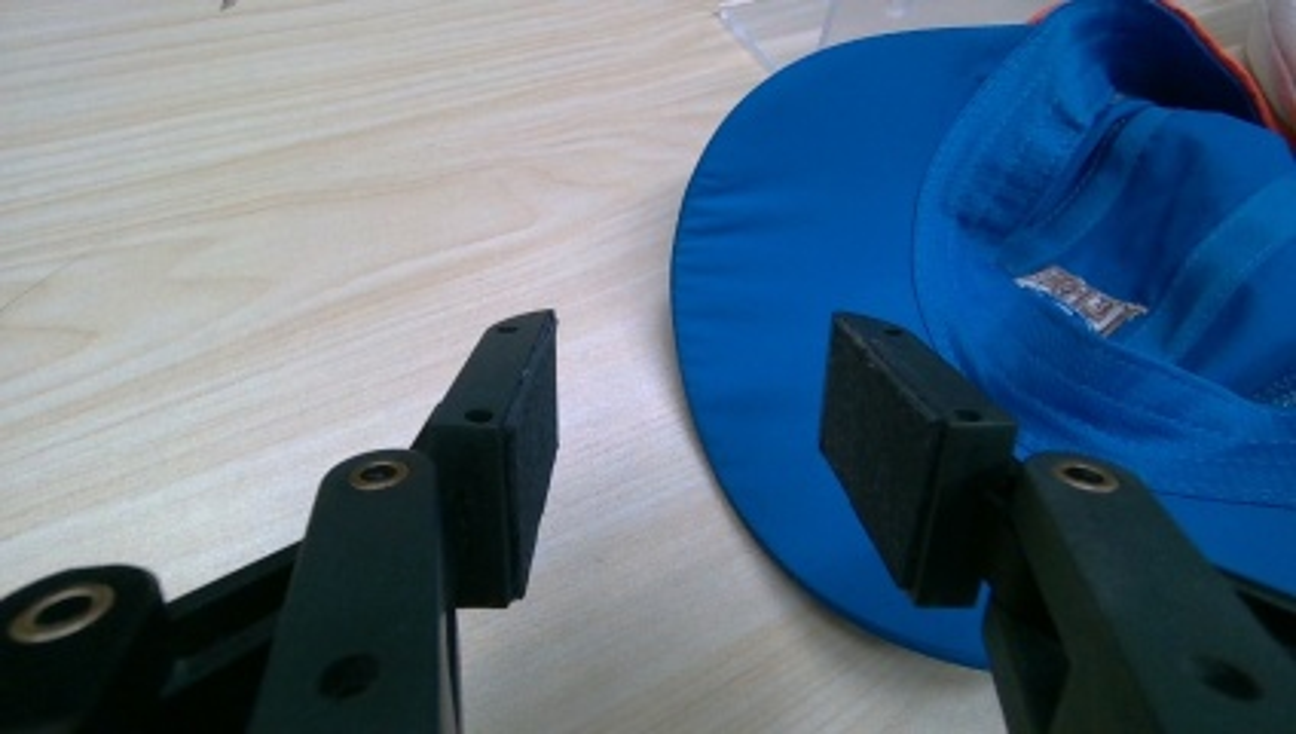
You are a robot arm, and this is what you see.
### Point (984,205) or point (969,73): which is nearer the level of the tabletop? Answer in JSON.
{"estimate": "point (984,205)"}

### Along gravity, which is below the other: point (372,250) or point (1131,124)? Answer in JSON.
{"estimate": "point (372,250)"}

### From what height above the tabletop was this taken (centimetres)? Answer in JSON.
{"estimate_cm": 14.3}

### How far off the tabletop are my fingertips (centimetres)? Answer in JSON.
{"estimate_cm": 5.0}

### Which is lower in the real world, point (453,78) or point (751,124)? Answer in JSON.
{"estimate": "point (453,78)"}

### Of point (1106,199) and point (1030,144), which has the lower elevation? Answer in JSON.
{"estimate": "point (1106,199)"}

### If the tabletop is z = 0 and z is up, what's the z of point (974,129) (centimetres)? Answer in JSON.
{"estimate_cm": 3.5}

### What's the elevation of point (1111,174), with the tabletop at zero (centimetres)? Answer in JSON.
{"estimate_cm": 1.9}

